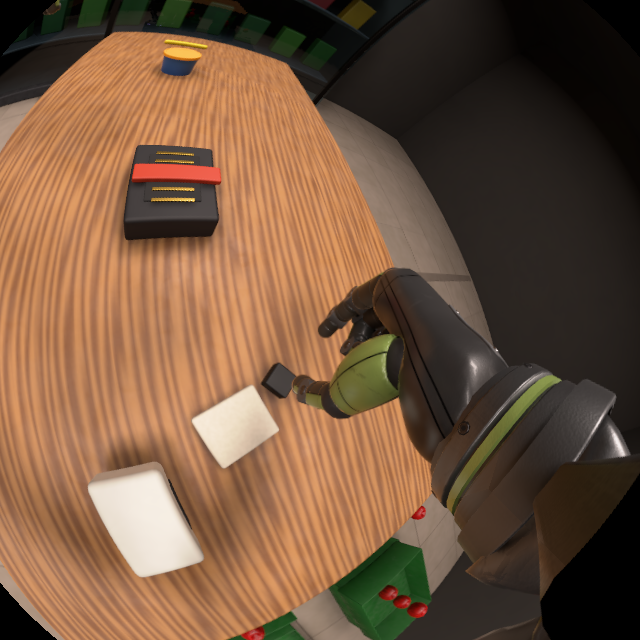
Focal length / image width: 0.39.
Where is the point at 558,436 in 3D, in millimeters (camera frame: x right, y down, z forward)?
(51, 25, 32)

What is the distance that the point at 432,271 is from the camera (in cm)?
273.8

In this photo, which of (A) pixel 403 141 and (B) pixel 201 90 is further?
(A) pixel 403 141

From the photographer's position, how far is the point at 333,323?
0.649ft

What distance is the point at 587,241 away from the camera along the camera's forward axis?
2.026m

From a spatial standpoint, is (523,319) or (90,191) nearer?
(90,191)

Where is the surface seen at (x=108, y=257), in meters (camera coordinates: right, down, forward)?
(-0.267, -0.079, 0.229)

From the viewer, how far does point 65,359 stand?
0.171 m

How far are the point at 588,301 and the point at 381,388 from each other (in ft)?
14.801

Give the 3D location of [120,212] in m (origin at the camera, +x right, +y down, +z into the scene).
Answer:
(-0.279, -0.150, 0.248)

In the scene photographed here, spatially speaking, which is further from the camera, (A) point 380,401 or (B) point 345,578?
(B) point 345,578

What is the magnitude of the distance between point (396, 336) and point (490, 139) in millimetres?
5125

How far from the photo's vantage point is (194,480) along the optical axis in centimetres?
21.9

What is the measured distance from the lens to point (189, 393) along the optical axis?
253 millimetres

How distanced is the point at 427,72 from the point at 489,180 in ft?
7.386

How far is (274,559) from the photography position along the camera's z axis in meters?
0.225

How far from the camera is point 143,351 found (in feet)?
0.767

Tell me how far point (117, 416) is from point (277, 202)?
1.379 feet

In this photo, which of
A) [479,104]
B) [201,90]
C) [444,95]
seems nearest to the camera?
[201,90]

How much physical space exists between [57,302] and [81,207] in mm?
144

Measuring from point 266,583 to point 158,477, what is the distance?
0.798 feet

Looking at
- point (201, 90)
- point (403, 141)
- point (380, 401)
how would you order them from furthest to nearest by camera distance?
point (403, 141)
point (201, 90)
point (380, 401)

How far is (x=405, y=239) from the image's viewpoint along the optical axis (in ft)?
8.417
